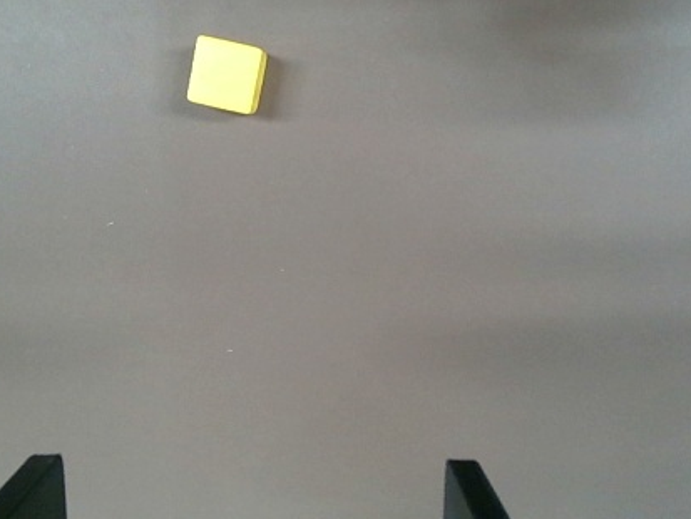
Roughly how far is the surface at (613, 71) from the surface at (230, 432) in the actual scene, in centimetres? 45.7cm or so.
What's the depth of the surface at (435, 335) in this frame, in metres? Around 0.584m.
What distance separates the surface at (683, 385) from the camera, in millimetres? It's 605mm away.
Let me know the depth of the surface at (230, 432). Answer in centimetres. Depth: 60.0cm.
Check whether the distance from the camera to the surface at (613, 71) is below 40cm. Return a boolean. false
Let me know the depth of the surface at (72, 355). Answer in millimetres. The camera is 576mm from the surface at (72, 355).
